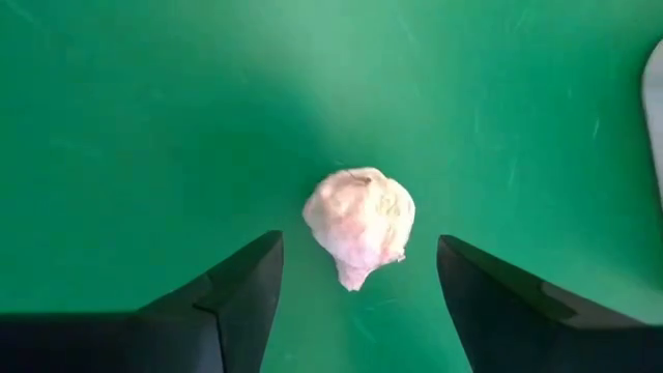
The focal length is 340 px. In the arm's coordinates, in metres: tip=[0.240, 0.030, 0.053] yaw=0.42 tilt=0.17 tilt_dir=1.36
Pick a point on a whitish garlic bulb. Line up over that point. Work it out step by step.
Whitish garlic bulb: at (359, 205)
Going straight down, the gripper lands at: (357, 232)
Gap right in the picture ≈ 0.001 m
Gap up in the picture ≈ 0.009 m
Picture right, in the arm's axes = (cos(yaw), sin(yaw)) = (cos(0.42), sin(0.42)) = (0.913, 0.408)
Picture up, in the arm's axes = (-sin(yaw), cos(yaw)) = (-0.408, 0.913)
Move = gap right × picture right + gap up × picture up = 0.001 × (0.913, 0.408) + 0.009 × (-0.408, 0.913) = (-0.003, 0.009) m
Target = tip + move = (0.240, 0.030) + (-0.003, 0.009) = (0.237, 0.039) m
Length of the move = √((-0.003)² + 0.009²) = 0.009 m
Lined up to begin with (within 0.02 m)? 0.009 < 0.02, so yes
